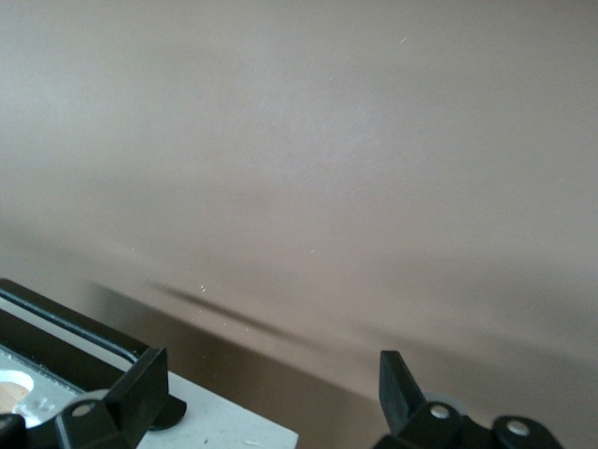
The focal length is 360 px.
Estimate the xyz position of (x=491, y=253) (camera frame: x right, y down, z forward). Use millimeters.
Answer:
(140, 21, 265)

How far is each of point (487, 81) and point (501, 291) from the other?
0.502 ft

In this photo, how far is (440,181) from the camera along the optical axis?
0.275 metres

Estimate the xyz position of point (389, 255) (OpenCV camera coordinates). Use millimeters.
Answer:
(71, 24, 292)

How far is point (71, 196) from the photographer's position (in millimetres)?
420

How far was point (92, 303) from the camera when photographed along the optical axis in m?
0.421

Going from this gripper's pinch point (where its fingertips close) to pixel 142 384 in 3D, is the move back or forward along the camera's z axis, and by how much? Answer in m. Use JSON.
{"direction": "back", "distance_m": 0.038}

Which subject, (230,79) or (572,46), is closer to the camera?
(572,46)

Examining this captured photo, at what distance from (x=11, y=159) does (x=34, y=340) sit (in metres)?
0.302

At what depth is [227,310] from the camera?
13.89 inches

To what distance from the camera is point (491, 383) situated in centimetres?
27.0

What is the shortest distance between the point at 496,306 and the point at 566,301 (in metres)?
0.044

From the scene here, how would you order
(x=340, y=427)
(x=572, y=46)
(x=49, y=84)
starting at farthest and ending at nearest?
1. (x=49, y=84)
2. (x=340, y=427)
3. (x=572, y=46)

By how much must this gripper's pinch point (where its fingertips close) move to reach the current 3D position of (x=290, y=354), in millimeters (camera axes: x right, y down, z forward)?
(0, 57, 167)

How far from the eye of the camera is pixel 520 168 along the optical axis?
255 millimetres

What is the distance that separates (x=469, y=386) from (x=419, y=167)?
0.173m

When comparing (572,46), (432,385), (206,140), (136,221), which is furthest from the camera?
(136,221)

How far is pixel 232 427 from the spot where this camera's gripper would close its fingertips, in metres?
0.097

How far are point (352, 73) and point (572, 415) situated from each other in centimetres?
30.1

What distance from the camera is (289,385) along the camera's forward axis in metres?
0.333

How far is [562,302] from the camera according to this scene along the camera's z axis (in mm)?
251

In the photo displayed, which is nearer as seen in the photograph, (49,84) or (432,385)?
(432,385)

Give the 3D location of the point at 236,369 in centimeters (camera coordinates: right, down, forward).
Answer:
(-6.3, 14.0, 35.4)

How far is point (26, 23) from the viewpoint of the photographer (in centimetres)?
42.0

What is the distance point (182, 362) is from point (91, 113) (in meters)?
0.290

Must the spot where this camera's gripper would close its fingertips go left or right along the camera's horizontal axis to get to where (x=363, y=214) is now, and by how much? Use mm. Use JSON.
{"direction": "right", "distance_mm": 62}

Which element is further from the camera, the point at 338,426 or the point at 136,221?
the point at 136,221
